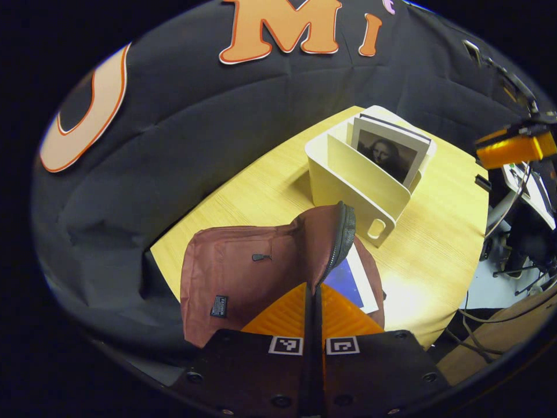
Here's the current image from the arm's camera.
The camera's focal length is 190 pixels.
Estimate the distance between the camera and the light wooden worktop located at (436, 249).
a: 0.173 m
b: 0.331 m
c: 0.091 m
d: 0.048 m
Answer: b: 0.331 m
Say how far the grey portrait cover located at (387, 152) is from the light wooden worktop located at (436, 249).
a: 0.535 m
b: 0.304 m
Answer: b: 0.304 m
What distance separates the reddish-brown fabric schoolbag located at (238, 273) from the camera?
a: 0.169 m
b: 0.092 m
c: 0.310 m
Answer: c: 0.310 m
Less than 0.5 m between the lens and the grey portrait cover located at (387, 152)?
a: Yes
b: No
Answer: a: Yes
